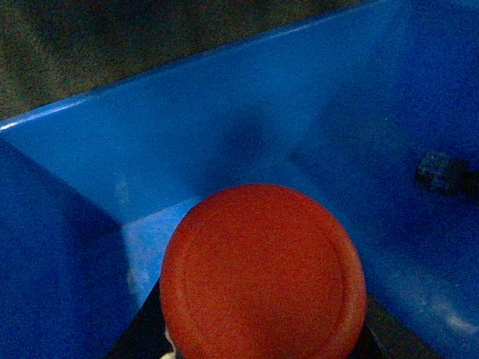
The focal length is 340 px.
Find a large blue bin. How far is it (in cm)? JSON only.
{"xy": [328, 106], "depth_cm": 39.7}
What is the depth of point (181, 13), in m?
0.29
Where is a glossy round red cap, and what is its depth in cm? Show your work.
Location: (262, 281)
Opposite edges: (162, 271), (362, 271)
Span in the image = 362 − 162 = 200 px
Actual span ≈ 3.9 cm
Depth = focal length × actual span ÷ span in the image = 340 × 3.9 ÷ 200 = 6.6 cm
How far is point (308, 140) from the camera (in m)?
0.42
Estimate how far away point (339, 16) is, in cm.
33.4
